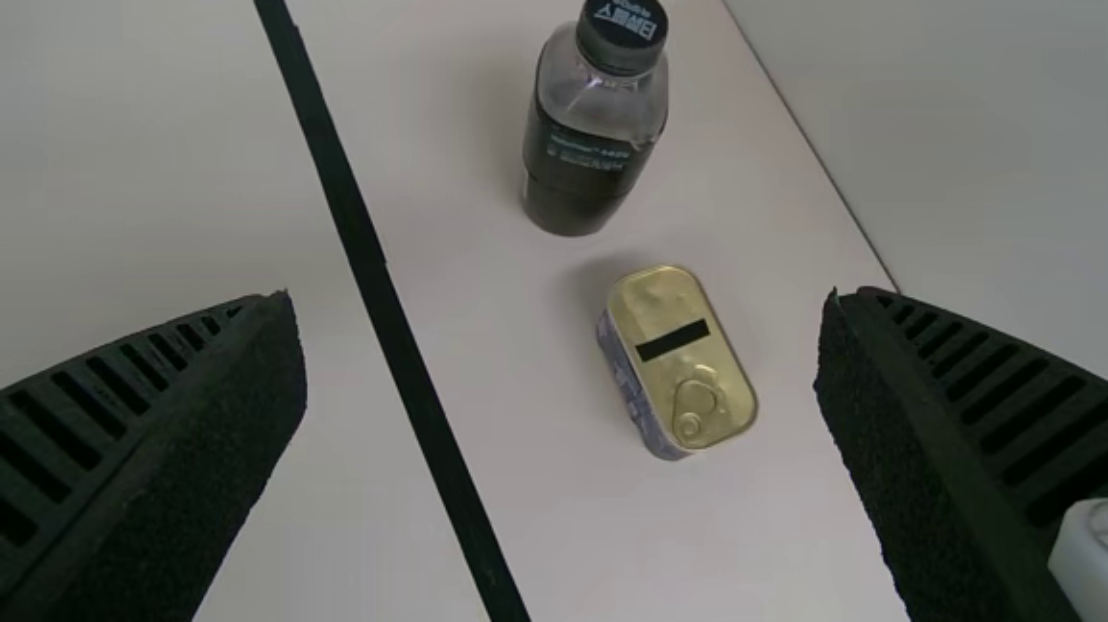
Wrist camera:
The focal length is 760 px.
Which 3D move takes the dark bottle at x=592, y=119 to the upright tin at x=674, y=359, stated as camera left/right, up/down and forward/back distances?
right 4.3 centimeters, down 11.9 centimeters and forward 4.4 centimeters

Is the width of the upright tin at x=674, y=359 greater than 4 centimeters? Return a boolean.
true

